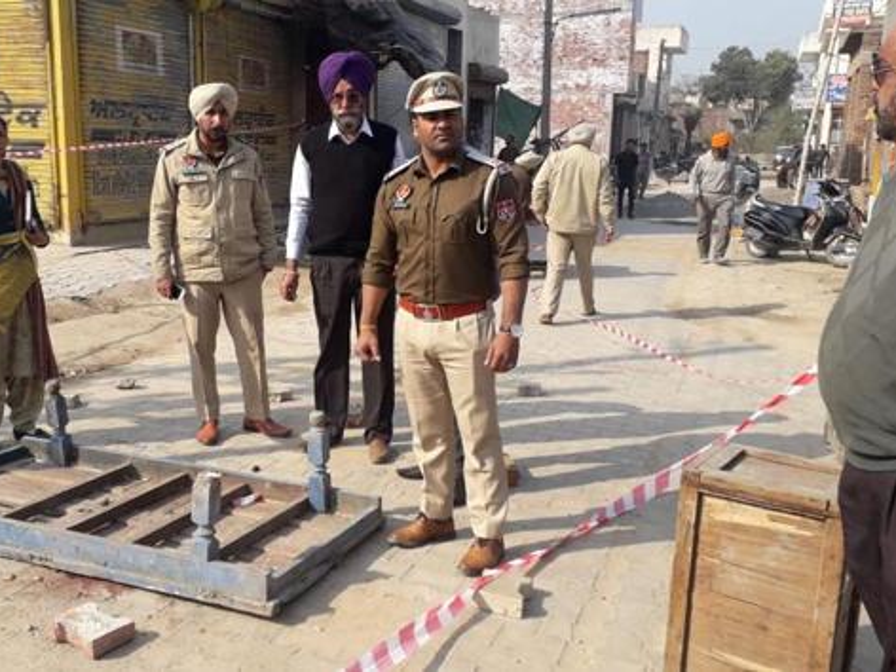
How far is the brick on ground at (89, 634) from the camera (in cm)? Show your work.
Edge pixels: (59, 614), (127, 644)
Physical size ≈ 24.9 cm
Size in pixels = √((127 − 59)² + (644 − 614)²) = 74 px
Focal length ≈ 970 px
Depth = focal length × physical size ÷ size in pixels = 970 × 24.9 ÷ 74 = 326.4 cm
